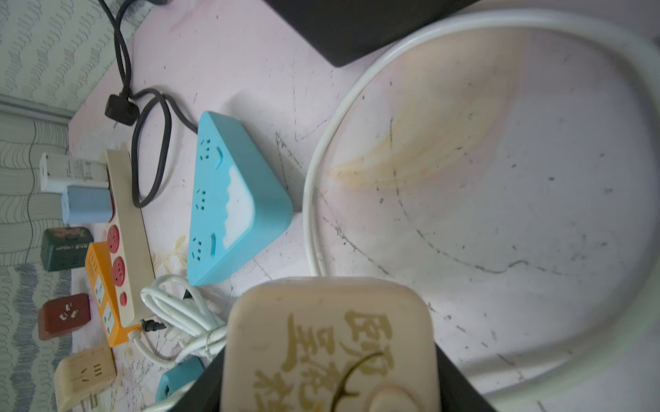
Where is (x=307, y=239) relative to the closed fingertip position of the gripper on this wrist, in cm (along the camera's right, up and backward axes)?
(-1.6, 2.3, -8.4)

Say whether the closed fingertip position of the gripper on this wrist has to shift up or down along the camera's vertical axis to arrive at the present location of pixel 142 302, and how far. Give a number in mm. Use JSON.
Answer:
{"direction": "down", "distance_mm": 71}

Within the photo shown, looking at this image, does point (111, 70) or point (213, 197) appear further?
point (111, 70)

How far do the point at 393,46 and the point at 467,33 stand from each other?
0.139 ft

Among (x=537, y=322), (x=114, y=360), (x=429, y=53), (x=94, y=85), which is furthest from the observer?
(x=94, y=85)

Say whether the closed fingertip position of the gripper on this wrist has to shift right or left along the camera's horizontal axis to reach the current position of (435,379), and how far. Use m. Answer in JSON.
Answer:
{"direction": "right", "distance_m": 0.027}

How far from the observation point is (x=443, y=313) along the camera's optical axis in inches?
5.25

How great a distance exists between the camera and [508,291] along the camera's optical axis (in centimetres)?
11.8

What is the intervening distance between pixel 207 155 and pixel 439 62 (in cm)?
19.1

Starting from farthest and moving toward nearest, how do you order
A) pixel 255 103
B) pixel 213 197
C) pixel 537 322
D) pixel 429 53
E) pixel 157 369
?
pixel 157 369
pixel 255 103
pixel 213 197
pixel 429 53
pixel 537 322

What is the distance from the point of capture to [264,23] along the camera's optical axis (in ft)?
0.73

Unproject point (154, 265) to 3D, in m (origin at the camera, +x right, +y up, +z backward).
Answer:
(-0.242, -0.084, -0.325)

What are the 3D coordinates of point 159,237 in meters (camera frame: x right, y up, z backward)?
(-0.231, -0.046, -0.320)

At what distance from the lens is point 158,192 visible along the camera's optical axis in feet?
1.06

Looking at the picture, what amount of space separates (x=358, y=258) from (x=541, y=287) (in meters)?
0.10

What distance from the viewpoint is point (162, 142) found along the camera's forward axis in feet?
1.07

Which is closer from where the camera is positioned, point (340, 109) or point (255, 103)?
point (340, 109)

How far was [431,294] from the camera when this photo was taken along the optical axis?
13.8 cm

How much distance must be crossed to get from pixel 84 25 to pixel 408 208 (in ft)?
2.03

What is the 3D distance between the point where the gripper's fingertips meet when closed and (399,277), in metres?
0.07

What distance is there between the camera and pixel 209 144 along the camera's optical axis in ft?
0.66

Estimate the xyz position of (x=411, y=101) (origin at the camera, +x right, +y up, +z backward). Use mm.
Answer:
(54, 60, -148)

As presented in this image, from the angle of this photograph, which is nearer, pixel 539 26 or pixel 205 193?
pixel 539 26

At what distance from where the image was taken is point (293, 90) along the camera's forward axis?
0.20 m

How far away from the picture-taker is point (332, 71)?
18.1 cm

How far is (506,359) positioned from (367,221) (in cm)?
9.9

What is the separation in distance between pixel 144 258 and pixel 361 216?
32.9 cm
